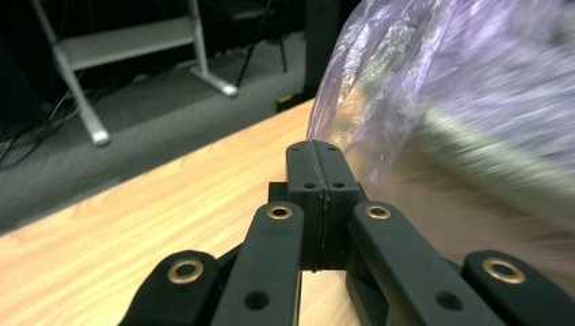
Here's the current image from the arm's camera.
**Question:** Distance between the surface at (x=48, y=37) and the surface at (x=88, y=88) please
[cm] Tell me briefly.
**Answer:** Estimated: 44 cm.

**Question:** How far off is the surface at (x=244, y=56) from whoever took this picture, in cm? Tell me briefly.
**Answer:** I'd estimate 234 cm.

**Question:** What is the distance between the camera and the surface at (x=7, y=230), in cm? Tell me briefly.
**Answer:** That's 106 cm.

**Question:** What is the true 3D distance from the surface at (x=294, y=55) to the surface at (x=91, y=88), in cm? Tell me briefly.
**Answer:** About 147 cm.

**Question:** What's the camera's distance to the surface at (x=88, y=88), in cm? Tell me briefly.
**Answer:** I'd say 177 cm.

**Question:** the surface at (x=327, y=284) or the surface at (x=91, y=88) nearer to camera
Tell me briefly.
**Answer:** That would be the surface at (x=327, y=284).

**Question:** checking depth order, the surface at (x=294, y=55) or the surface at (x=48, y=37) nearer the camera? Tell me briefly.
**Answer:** I'd say the surface at (x=48, y=37).

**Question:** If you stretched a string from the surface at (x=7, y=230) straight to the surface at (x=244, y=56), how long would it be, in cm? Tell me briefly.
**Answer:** It's about 181 cm.

